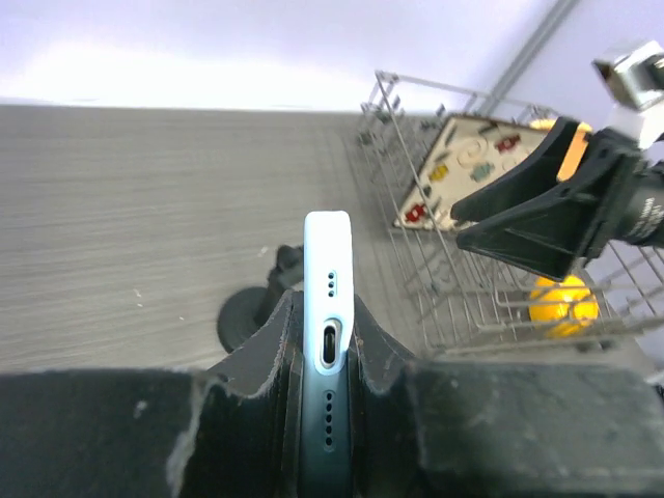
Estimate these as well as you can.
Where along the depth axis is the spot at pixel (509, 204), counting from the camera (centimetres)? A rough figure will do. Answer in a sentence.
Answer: Seen from the camera, the spot at pixel (509, 204) lies at a depth of 35 cm.
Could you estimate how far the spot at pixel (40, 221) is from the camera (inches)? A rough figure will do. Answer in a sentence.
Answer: Looking through the camera, the spot at pixel (40, 221) is about 22 in away.
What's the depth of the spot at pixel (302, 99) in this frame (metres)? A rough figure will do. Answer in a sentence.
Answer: The distance from the camera to the spot at pixel (302, 99) is 0.88 m.
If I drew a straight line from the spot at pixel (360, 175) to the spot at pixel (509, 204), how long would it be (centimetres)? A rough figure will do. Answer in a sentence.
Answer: distance from the spot at pixel (360, 175) to the spot at pixel (509, 204) is roughly 47 cm
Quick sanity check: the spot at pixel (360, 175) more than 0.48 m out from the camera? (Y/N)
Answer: Y
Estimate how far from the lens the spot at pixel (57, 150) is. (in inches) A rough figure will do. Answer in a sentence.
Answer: The spot at pixel (57, 150) sits 24 in from the camera.
